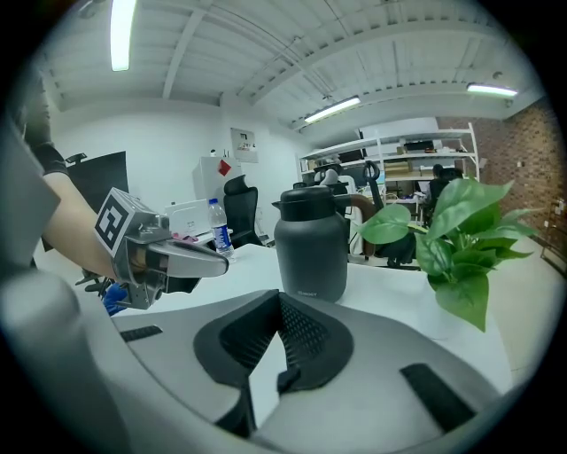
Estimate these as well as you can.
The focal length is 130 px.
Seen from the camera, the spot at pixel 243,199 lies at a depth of 1.29 m.
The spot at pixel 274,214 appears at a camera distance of 2.67 m.
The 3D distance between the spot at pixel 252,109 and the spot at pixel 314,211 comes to 2.92 m.
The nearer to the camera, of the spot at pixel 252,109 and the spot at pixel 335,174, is the spot at pixel 335,174.
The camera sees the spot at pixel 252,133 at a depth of 2.11 m.
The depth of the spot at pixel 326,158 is 3.70 m.
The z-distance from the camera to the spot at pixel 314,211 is 0.19 m.
